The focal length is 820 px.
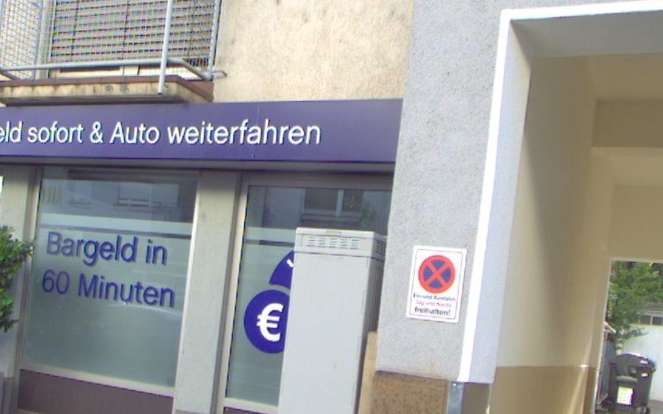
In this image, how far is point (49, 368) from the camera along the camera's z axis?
7400 millimetres

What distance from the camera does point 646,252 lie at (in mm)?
14151

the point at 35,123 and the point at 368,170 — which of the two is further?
the point at 35,123

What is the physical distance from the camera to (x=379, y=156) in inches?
235

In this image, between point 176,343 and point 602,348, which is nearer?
point 176,343

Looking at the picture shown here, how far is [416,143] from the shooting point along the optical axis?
4.92 meters

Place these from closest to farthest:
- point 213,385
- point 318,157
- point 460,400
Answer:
point 460,400
point 318,157
point 213,385

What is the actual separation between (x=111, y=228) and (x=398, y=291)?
11.8ft

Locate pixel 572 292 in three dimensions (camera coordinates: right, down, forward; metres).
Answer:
(2.60, 0.93, 9.32)

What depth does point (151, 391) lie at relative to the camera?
274 inches

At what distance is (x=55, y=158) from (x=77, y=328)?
1.81m

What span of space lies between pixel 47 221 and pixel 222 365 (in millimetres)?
2457

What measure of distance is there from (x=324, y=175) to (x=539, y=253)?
70.1 inches

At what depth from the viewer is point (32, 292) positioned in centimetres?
760

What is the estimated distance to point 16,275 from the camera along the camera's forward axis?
7.04 m

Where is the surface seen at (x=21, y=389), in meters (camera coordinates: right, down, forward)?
(-3.00, 1.67, 7.48)

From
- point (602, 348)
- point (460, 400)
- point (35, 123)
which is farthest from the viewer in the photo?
point (602, 348)

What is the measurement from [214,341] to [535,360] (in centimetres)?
266

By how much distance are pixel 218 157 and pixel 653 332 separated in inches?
983

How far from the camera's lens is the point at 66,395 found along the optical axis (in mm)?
7253

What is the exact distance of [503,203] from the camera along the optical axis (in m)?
4.81

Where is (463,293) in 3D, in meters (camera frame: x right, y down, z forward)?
(0.73, 0.47, 4.69)

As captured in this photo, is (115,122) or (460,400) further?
(115,122)
